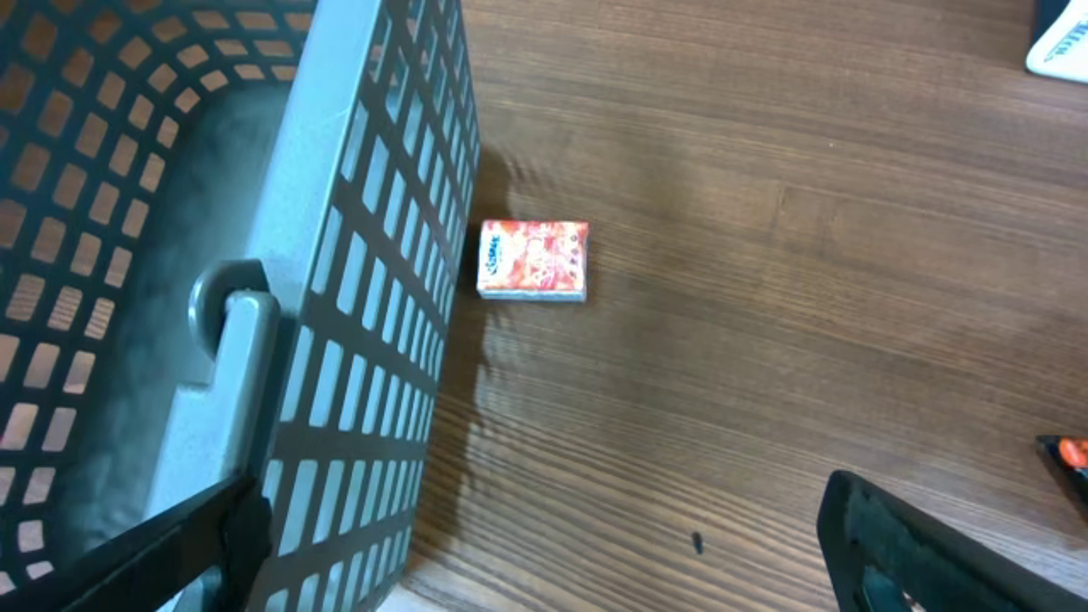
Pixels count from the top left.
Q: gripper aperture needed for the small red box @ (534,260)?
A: Approximately 7.4 cm.
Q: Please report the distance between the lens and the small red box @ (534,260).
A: About 37.1 cm.
